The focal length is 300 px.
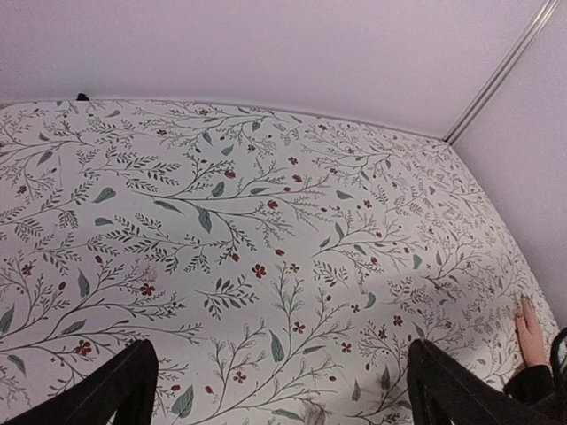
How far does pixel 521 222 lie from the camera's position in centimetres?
65.7

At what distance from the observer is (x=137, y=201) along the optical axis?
0.339 m

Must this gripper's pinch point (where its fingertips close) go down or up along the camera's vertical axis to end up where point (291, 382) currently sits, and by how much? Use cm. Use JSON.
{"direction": "down", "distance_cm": 12.6}

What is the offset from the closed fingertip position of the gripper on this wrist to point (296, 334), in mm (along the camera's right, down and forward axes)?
(17, 85, 215)

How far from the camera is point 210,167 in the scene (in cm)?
41.5

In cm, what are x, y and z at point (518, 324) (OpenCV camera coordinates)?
(46.4, 22.6, 43.2)

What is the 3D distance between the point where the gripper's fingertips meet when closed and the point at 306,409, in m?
0.225

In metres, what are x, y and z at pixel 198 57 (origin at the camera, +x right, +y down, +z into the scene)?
(-0.138, -0.254, 0.455)

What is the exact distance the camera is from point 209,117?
484mm

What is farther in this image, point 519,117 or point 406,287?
point 519,117

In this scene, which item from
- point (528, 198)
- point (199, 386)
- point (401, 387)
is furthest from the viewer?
point (528, 198)

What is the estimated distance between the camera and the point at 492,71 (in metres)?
0.660

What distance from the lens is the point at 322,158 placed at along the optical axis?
0.519 meters

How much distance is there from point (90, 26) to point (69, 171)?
23.0 cm

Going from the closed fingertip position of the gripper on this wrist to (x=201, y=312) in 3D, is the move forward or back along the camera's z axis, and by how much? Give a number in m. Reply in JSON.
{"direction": "forward", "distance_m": 0.195}

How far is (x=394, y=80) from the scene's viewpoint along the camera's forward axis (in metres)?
0.615

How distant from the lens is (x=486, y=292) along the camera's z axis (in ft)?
1.521

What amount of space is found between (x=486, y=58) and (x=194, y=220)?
2.713 feet

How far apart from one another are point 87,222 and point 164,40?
1.008 feet

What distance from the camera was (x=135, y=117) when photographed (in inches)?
16.76

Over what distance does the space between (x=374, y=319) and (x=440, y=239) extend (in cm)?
24.9

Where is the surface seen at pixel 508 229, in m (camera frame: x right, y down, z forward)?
(0.609, 0.057, 0.650)

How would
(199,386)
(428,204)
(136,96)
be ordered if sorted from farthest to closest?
(428,204) > (136,96) > (199,386)

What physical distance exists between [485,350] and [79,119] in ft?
2.446

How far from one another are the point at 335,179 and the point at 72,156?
1.336 ft

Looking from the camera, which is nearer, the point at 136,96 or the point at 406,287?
the point at 406,287
